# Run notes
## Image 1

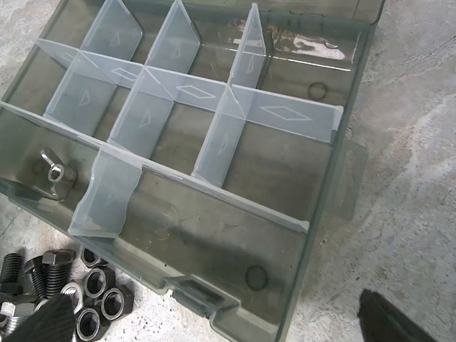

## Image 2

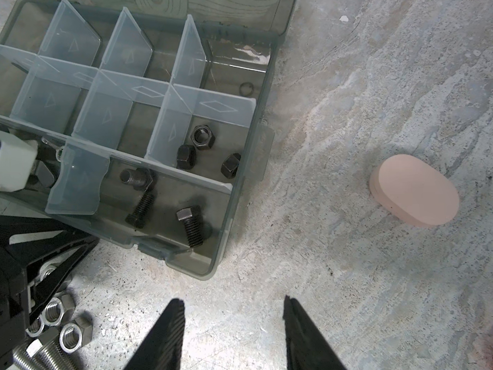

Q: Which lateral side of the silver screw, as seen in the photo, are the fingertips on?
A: right
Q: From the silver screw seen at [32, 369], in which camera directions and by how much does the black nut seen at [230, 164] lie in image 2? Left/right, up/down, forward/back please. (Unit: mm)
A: 177 millimeters right, 169 millimeters up, 1 millimeter forward
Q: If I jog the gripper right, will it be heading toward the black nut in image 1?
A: no
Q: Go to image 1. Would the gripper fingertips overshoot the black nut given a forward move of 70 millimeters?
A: no
